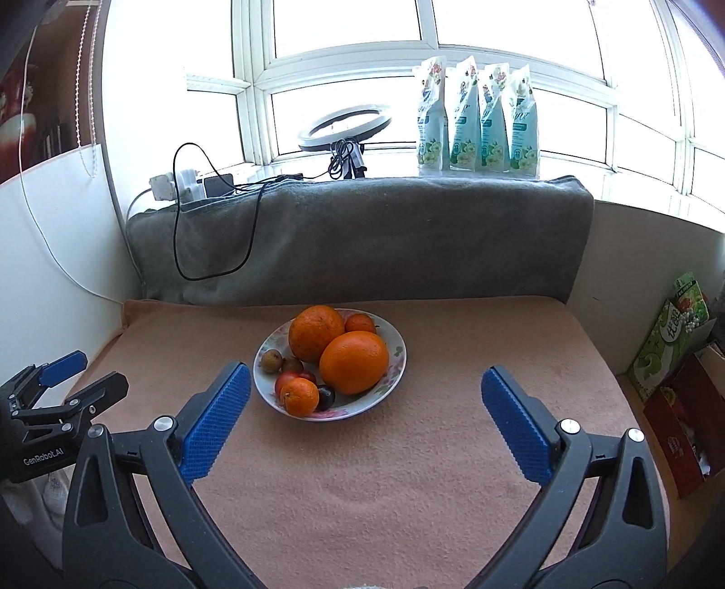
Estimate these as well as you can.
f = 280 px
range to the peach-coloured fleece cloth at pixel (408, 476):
20.4 centimeters
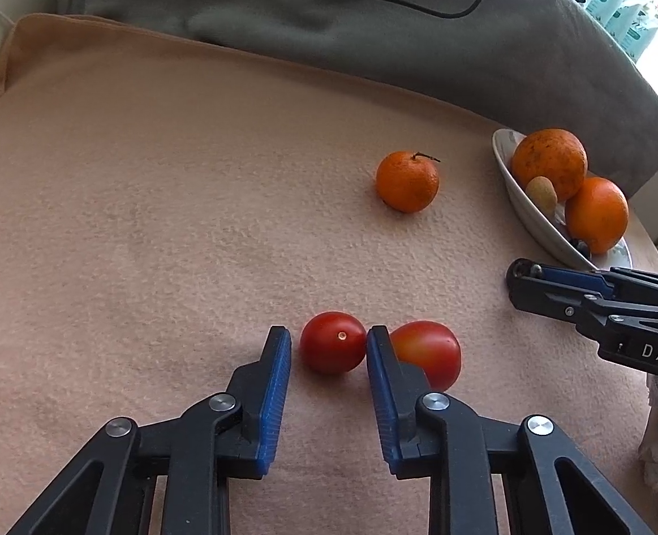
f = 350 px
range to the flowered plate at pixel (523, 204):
21.4 centimeters
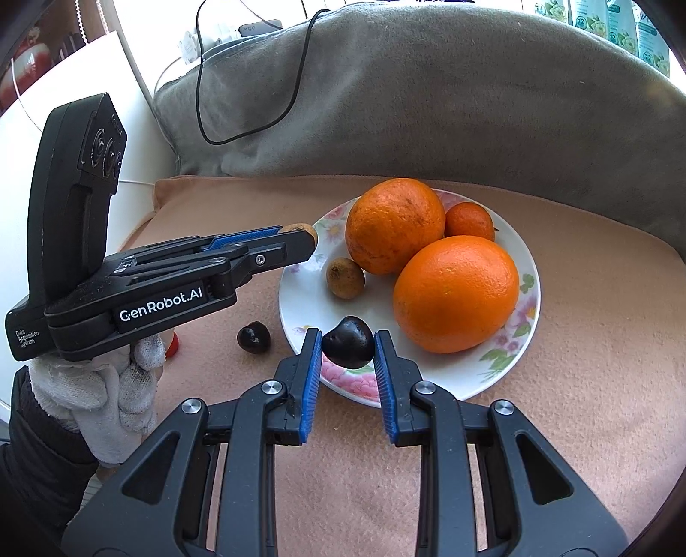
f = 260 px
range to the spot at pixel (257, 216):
29.6 centimeters
